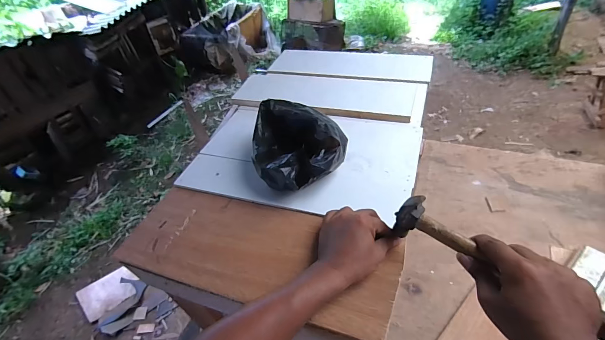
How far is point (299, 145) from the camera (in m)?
0.517
